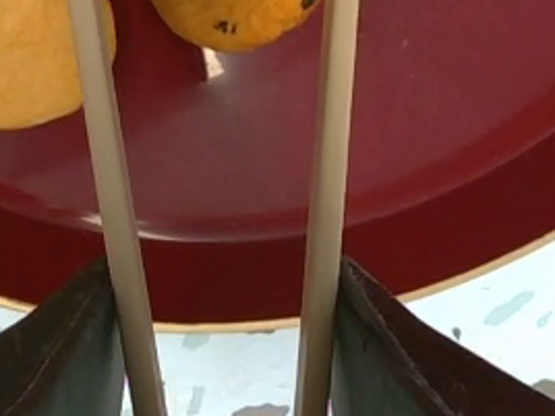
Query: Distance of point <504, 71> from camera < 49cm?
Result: Yes
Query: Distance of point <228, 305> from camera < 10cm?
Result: No
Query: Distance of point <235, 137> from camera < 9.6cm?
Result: No
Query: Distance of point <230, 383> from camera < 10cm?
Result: No
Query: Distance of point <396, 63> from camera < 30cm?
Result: Yes
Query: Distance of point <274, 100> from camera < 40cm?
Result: Yes
